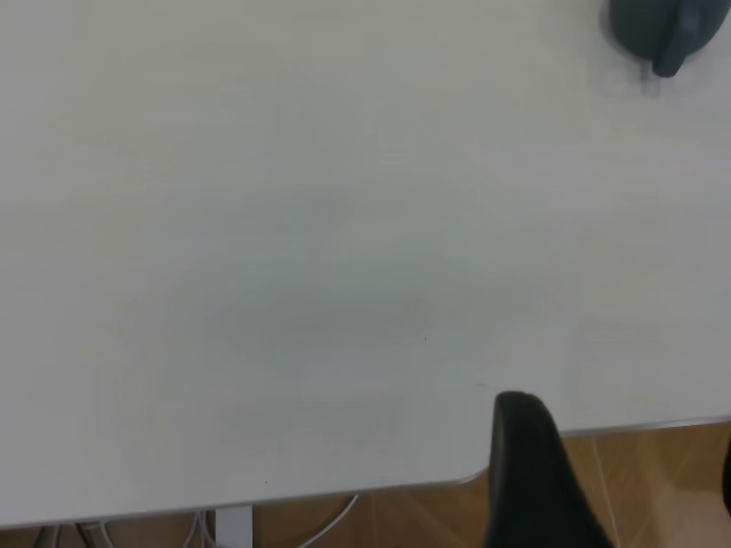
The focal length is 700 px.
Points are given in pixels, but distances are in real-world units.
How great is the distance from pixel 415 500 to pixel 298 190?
3.194 ft

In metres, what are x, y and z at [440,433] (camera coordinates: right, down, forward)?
(0.044, 0.099, 0.457)

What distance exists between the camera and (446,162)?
21.43 inches

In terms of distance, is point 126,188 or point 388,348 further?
point 126,188

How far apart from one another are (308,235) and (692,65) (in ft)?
1.151

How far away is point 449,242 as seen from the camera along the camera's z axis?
515 millimetres

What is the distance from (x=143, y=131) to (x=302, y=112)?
4.93 inches

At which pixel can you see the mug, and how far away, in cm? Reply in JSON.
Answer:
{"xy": [664, 29], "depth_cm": 54.0}

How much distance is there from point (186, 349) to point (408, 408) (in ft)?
0.511

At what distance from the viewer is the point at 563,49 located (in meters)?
0.591

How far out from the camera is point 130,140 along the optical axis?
0.550 m

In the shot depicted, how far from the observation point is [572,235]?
51.8 cm

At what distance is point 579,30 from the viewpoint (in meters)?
0.600

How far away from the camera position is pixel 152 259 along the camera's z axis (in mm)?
508

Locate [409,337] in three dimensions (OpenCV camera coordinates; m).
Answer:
(0.025, 0.038, 0.484)

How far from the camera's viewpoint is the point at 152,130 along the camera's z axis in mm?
554

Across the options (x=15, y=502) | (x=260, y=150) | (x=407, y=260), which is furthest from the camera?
(x=260, y=150)

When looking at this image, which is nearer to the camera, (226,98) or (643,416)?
(643,416)
